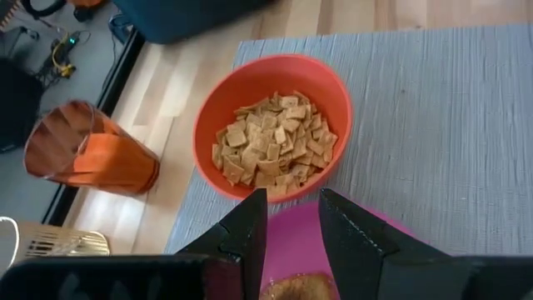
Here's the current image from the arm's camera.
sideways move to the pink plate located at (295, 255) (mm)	right 14
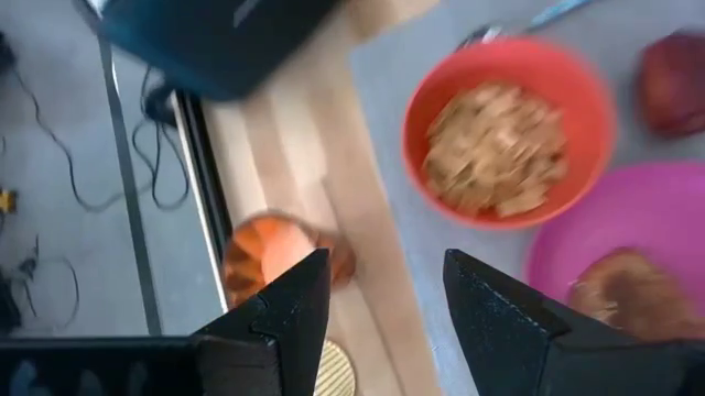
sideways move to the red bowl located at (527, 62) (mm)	right 129
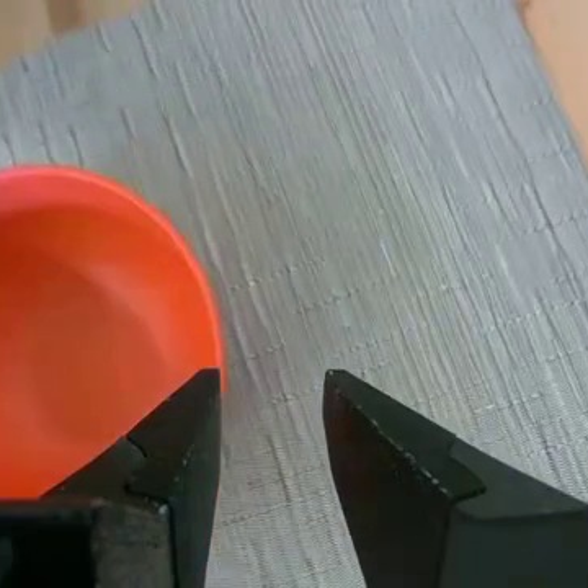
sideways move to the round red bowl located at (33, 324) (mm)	left 100
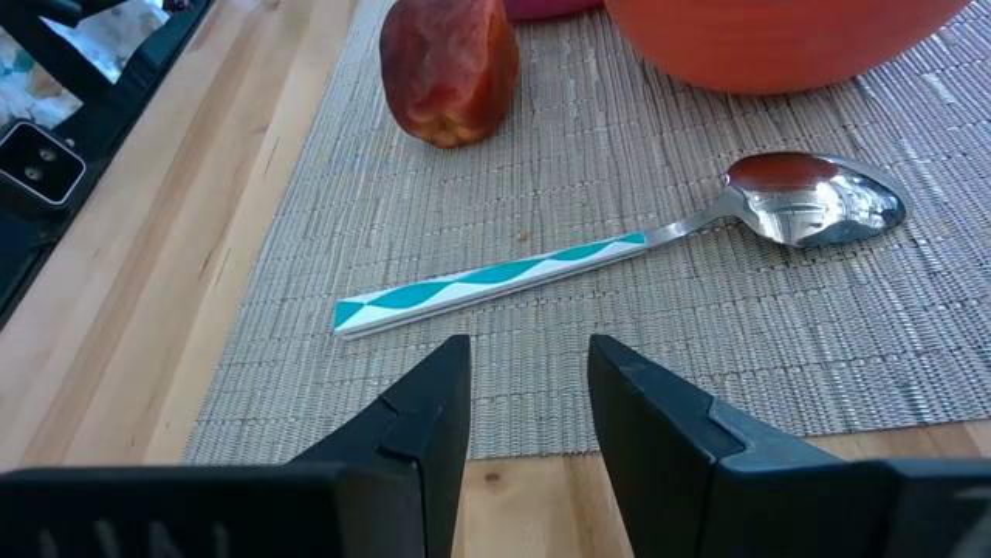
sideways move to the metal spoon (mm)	right 92
